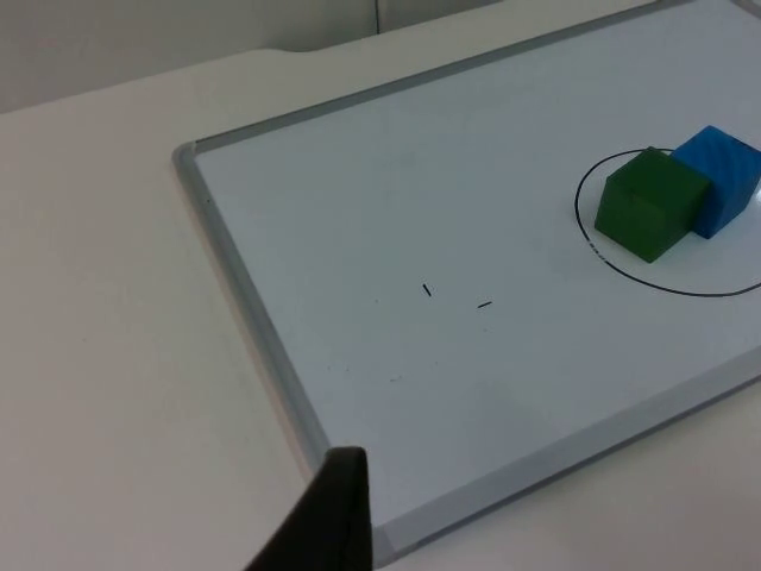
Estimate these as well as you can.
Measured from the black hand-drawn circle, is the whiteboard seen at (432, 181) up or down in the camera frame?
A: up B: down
A
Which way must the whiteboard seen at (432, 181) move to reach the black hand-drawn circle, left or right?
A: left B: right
B
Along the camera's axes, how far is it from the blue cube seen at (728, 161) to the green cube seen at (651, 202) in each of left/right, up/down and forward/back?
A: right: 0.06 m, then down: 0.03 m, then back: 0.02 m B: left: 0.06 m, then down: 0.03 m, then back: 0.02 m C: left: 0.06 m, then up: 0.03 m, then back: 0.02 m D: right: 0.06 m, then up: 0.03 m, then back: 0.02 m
B
